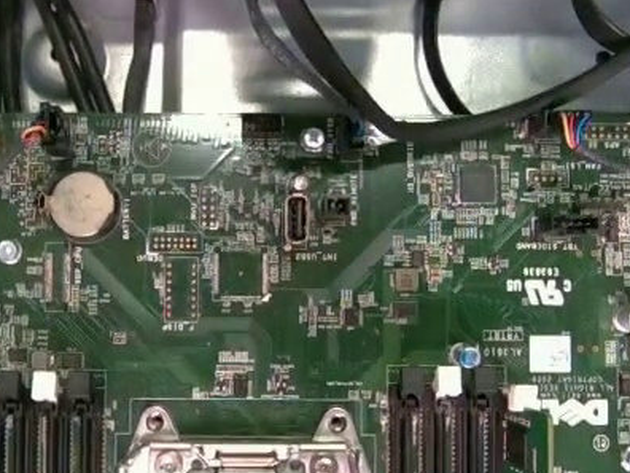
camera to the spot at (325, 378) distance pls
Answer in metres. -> 0.194
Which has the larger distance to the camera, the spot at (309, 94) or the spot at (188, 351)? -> spot at (309, 94)
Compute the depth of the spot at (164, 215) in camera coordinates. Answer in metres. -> 0.195
